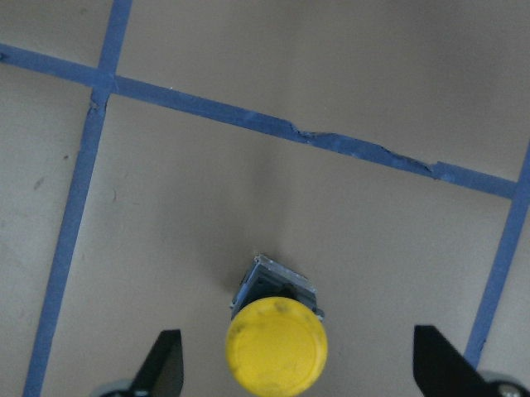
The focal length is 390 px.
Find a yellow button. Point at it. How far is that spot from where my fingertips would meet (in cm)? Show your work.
Where the fingertips would meet: pixel (295, 337), depth ≈ 16.0 cm
Yellow button: pixel (277, 341), depth ≈ 14.1 cm
Forward = object depth − fingertip depth = 14.1 − 16.0 = -1.9 cm
Right of the fingertips ≈ -0.8 cm
Down from the fingertips ≈ -0.5 cm
Straight-line distance = √(forward² + right² + down²) = √((-1.9)² + (-0.8)² + (-0.5)²) = 2.1 cm
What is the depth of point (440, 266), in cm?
21.6
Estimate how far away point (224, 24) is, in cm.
20.6
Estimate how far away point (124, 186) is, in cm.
21.3
